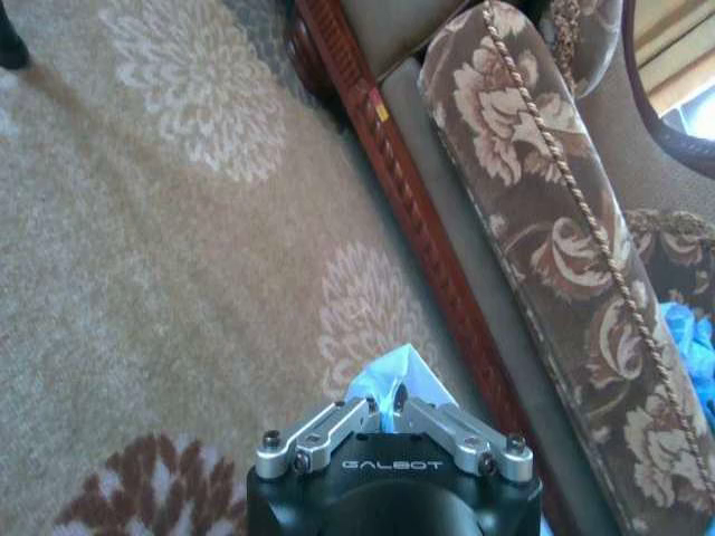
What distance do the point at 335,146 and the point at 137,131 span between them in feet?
1.552

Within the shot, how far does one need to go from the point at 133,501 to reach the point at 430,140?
0.668 meters

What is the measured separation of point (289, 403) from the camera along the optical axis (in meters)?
0.541

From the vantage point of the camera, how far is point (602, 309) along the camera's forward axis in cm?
67.9

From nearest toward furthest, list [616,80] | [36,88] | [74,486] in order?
[74,486]
[36,88]
[616,80]

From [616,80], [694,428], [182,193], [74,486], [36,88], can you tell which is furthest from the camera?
[616,80]

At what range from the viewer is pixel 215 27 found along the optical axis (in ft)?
2.215

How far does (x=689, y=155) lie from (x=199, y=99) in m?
1.677

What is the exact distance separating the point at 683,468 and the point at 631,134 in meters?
0.971

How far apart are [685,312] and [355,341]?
963mm

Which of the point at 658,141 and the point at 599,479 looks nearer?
the point at 599,479

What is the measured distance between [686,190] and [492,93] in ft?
3.944

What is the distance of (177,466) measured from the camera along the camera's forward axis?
39.6 centimetres

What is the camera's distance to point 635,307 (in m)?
0.674

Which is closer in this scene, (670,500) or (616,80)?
(670,500)

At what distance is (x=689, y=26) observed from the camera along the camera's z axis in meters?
1.660

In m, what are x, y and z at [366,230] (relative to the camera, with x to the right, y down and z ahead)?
(0.011, -0.073, 0.877)

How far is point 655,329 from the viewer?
0.687 meters

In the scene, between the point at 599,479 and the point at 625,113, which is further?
the point at 625,113

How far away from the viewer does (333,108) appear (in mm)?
936

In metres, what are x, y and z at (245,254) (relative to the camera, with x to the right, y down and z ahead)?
(-0.182, -0.020, 0.564)

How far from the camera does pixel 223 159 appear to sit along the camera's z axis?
589mm

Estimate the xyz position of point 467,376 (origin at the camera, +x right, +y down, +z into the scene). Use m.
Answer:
(0.301, 0.228, 1.039)
